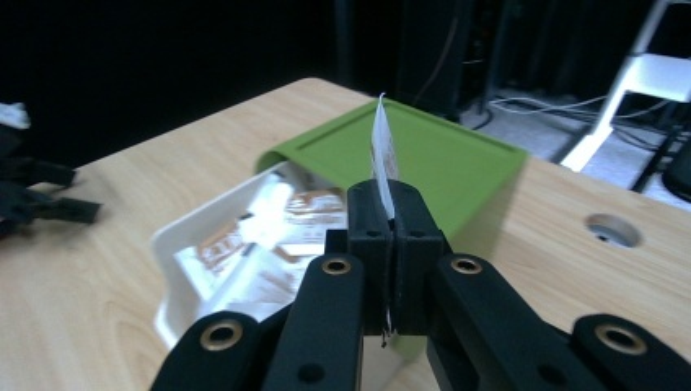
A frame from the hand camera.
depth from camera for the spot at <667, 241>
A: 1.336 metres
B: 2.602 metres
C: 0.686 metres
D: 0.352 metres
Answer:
D
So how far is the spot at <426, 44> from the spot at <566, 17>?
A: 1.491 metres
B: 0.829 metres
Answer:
B
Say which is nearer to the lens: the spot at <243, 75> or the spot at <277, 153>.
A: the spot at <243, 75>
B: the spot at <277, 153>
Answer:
B
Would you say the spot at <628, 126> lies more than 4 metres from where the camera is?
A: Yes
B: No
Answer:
B
